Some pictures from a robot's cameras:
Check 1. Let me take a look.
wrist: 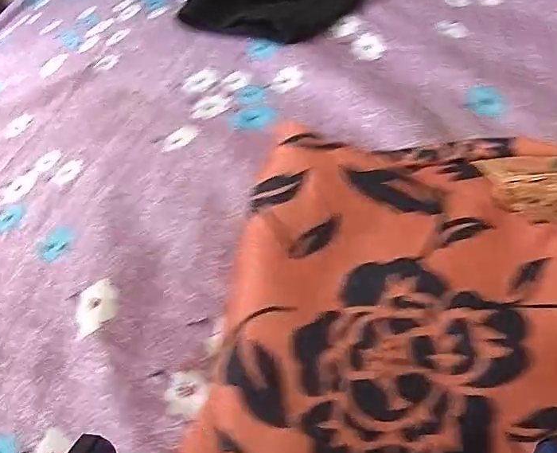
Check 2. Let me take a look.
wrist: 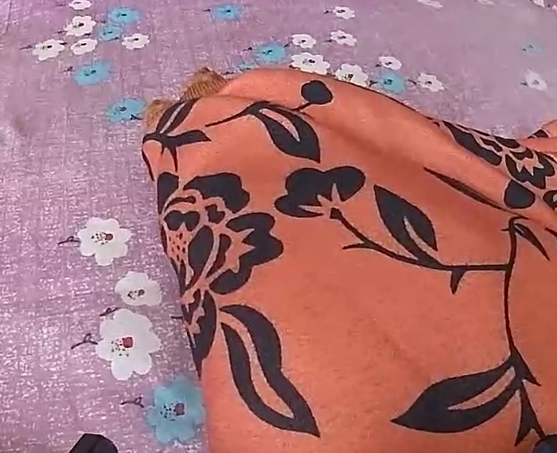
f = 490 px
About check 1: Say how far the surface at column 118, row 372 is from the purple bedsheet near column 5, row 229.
It comes to 0.134 meters.

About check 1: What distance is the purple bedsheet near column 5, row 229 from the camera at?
It's 0.247 meters away.

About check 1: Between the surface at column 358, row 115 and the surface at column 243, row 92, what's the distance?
Roughly 0.077 meters in a straight line.

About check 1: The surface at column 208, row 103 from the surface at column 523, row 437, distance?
roughly 0.251 meters

